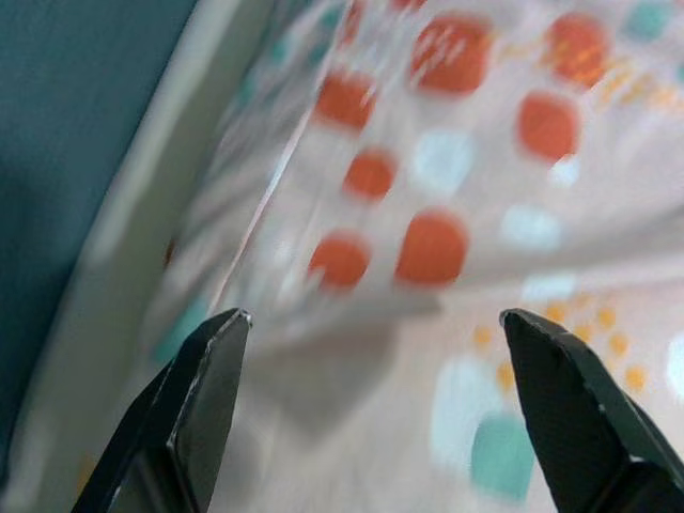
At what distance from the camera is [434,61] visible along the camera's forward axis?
204 mm

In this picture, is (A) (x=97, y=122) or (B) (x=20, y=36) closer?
(B) (x=20, y=36)

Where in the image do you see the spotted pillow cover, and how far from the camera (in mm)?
(460,214), 177 mm

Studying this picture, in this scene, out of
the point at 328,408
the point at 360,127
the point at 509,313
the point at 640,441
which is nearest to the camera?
the point at 640,441

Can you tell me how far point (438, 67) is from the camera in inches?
7.98

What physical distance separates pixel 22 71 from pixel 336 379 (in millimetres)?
170

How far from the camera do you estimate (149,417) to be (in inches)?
2.82

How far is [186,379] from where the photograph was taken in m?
0.08

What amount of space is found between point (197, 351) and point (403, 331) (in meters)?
0.09

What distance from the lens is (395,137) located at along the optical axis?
0.20 m

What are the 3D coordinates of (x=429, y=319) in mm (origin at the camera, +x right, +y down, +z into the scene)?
(30, 23, 157)

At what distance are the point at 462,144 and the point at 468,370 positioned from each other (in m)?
0.10

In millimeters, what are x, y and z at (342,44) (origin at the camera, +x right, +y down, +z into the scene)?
(-1, -108, 221)

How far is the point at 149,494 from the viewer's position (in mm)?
68

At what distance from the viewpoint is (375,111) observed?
0.20 metres

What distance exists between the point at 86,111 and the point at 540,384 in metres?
0.23

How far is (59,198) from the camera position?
0.22m

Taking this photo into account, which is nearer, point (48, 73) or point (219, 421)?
point (219, 421)
